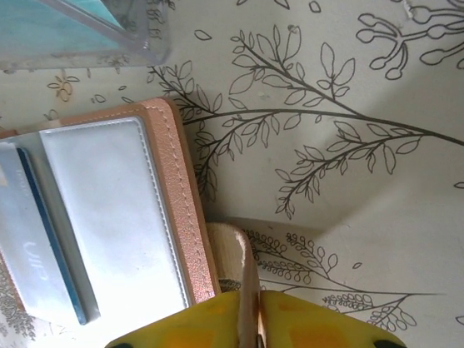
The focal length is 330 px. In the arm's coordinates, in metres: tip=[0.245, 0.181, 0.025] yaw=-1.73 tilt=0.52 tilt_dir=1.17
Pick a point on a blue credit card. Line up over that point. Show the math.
Blue credit card: at (10, 196)
Going straight down, the gripper lands at: (274, 277)
Offset right in the image ~ -0.122 m
Offset up in the image ~ 0.015 m
Image right, in the arm's axes = (cos(yaw), sin(yaw)) = (cos(-1.73), sin(-1.73)) = (-0.159, -0.987)
Image up, in the arm's axes = (-sin(yaw), cos(yaw)) = (0.987, -0.159)
Move = offset right * image right + offset up * image up = -0.122 * (-0.159, -0.987) + 0.015 * (0.987, -0.159) = (0.034, 0.118) m
Target = tip + move = (0.245, 0.181) + (0.034, 0.118) = (0.279, 0.299) m
Distance to move = sqrt(0.034**2 + 0.118**2) = 0.123 m
Lined up to begin with (within 0.02 m)? 0.123 >= 0.02, so no
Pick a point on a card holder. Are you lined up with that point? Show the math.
Card holder: at (114, 171)
Going straight down, the gripper lands at: (274, 277)
Offset right in the image ~ -0.051 m
Offset up in the image ~ 0.034 m
Image right, in the arm's axes = (cos(yaw), sin(yaw)) = (cos(-1.73), sin(-1.73)) = (-0.159, -0.987)
Image up, in the arm's axes = (-sin(yaw), cos(yaw)) = (0.987, -0.159)
Move = offset right * image right + offset up * image up = -0.051 * (-0.159, -0.987) + 0.034 * (0.987, -0.159) = (0.042, 0.045) m
Target = tip + move = (0.245, 0.181) + (0.042, 0.045) = (0.287, 0.226) m
Distance to move = sqrt(0.042**2 + 0.045**2) = 0.062 m
Lined up (within 0.02 m)? 0.062 >= 0.02, so no
